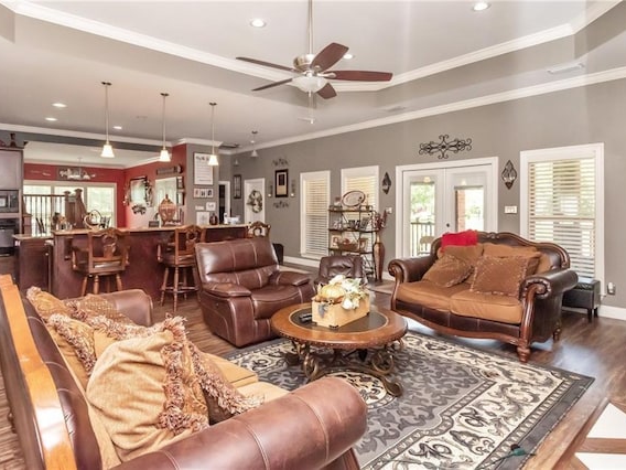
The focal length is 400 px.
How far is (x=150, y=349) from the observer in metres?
1.13

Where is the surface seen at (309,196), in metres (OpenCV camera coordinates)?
(-0.09, -0.83, 8.64)

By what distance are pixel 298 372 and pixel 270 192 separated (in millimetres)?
6899

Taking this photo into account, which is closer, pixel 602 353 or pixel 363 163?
pixel 602 353

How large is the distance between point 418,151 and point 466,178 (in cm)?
94

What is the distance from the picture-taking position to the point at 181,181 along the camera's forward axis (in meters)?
8.91

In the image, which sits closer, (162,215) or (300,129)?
(162,215)

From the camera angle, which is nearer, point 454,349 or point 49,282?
point 454,349

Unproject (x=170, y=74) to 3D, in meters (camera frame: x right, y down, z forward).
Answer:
(-1.69, -1.89, 4.66)

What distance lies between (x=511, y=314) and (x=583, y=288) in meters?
1.85

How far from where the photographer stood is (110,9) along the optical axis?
3.66 metres

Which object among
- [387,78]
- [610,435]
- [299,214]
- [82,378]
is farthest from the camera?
[299,214]

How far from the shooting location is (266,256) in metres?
4.53

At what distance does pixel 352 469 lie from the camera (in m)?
1.38

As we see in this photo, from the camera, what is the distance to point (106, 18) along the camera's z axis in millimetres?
3843

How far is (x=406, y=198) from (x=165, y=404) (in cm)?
621

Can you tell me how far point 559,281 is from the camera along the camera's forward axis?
3433 millimetres

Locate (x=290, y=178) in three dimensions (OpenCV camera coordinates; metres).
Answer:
(-0.51, -1.29, 8.98)

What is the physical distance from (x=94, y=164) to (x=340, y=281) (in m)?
12.4

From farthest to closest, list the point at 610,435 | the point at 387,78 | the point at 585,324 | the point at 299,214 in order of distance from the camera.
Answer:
the point at 299,214 → the point at 585,324 → the point at 387,78 → the point at 610,435

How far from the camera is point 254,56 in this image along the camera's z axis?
4805mm

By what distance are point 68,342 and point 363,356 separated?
2361mm

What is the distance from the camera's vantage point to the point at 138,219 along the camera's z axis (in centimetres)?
1228
